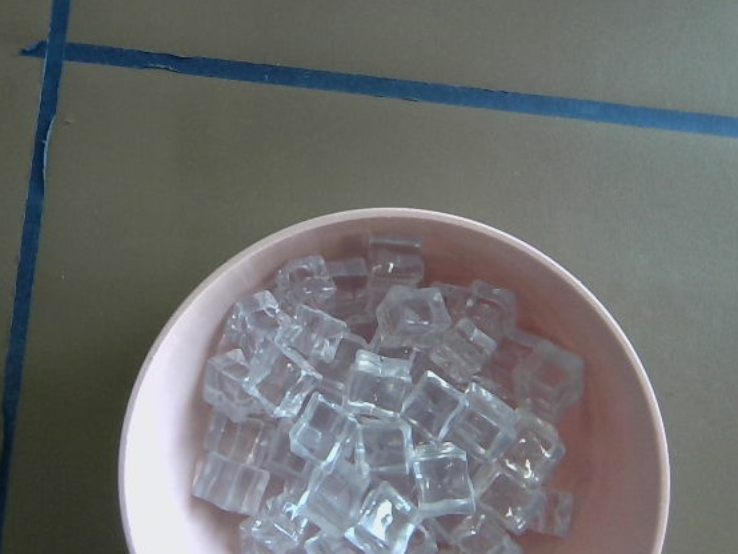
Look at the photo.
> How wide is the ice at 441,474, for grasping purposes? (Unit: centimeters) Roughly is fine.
2 centimetres.
